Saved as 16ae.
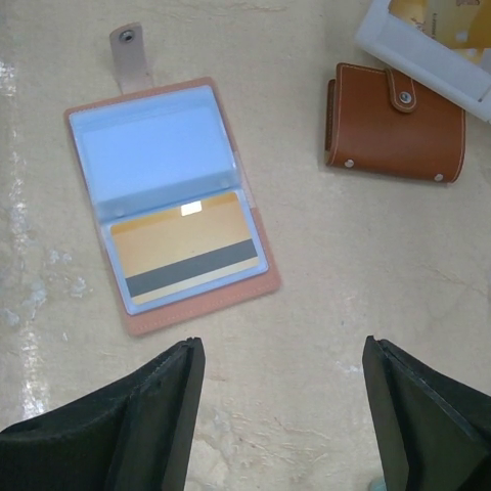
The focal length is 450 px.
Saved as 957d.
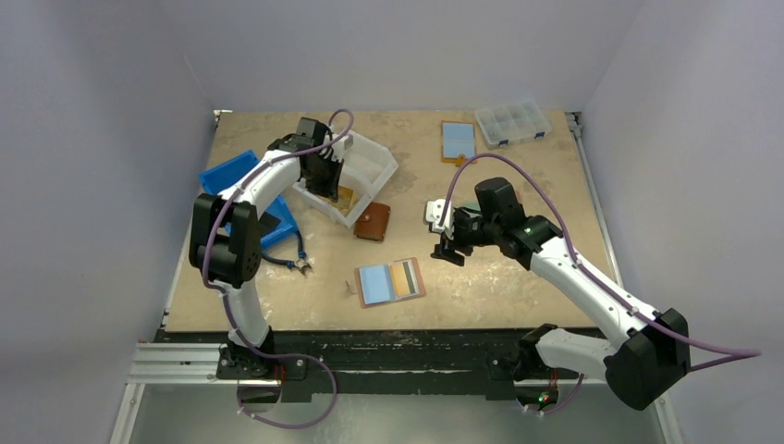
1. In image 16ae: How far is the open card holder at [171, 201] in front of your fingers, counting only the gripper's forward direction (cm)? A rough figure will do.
16 cm
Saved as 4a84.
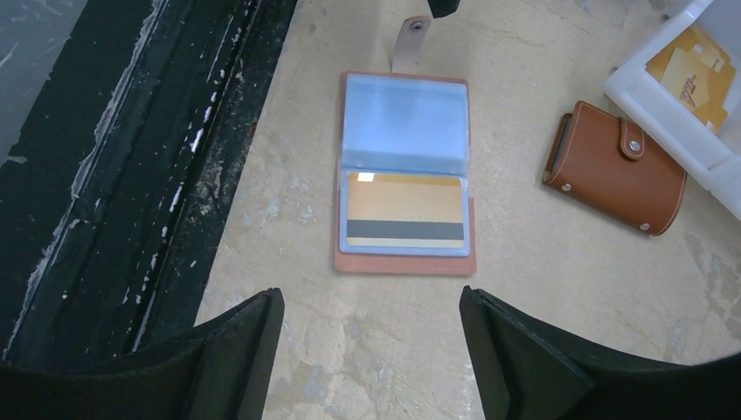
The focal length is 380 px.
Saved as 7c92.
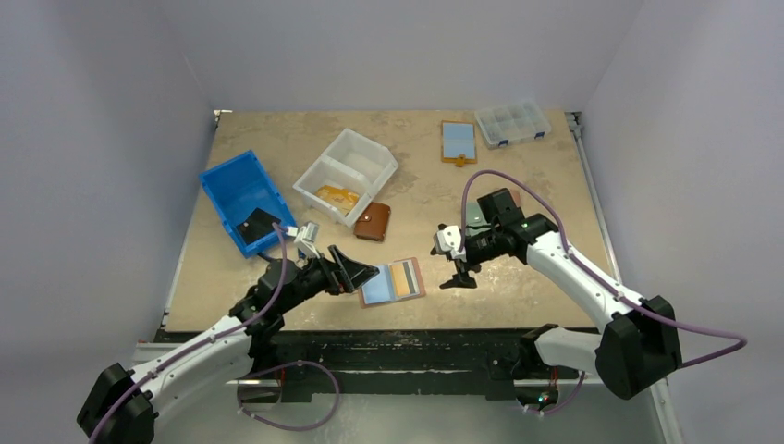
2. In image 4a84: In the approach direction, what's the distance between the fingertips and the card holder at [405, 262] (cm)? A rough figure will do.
9 cm
